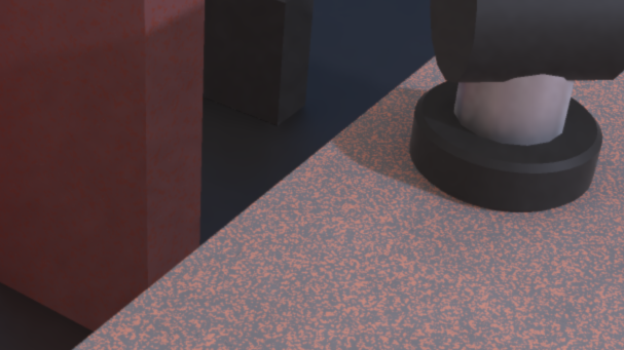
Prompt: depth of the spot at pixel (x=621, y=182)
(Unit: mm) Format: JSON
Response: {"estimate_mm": 690}

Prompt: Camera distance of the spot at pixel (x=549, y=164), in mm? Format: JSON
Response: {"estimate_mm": 636}

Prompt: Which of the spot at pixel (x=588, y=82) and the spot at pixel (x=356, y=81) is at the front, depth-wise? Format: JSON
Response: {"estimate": "spot at pixel (x=588, y=82)"}

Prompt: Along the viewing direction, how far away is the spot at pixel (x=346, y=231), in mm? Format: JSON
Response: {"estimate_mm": 624}

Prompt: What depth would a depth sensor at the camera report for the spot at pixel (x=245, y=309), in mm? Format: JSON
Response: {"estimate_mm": 560}

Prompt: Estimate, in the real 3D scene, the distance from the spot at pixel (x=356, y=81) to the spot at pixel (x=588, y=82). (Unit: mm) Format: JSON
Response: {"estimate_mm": 1858}

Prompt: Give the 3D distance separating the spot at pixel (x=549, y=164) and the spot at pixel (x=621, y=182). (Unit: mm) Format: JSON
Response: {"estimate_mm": 79}

